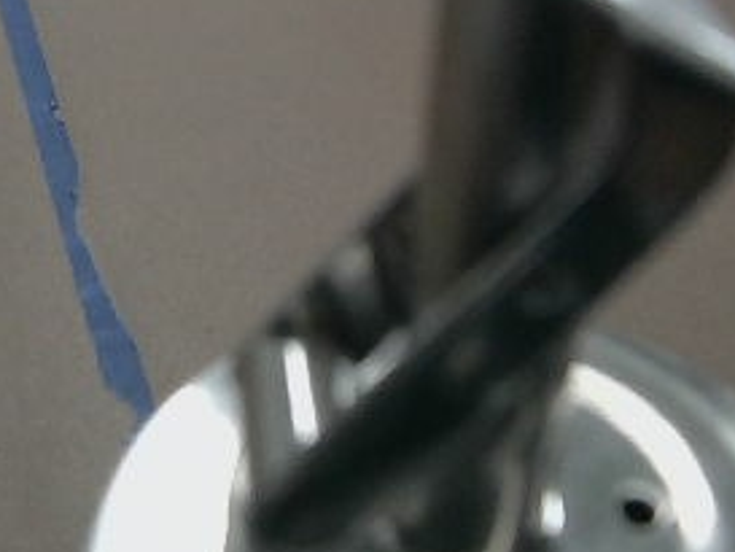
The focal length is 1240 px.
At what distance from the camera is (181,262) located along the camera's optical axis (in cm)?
33.4

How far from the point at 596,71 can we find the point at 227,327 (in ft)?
0.642

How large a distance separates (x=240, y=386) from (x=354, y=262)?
0.028 meters

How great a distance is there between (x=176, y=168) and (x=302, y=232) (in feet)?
0.150

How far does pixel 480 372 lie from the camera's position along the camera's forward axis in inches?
6.19

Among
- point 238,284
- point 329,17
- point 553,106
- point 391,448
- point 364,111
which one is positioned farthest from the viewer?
point 329,17

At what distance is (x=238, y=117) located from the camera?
0.381 meters

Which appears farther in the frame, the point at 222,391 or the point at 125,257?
the point at 125,257

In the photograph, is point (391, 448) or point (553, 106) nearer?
point (553, 106)

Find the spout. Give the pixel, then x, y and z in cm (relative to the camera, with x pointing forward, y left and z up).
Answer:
(531, 154), at (14.6, -1.9, 1.4)

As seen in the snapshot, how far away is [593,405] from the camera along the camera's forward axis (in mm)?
200

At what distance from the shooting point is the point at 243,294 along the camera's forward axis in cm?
32.7

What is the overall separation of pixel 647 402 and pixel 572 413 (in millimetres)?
14

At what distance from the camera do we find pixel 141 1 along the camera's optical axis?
0.425 metres

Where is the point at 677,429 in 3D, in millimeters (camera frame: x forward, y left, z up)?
(202, -49, -24)

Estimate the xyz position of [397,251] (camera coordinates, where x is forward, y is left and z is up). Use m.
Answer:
(0.174, -0.004, 0.003)

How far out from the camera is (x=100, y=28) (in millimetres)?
411

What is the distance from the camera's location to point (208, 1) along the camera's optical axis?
0.428 metres
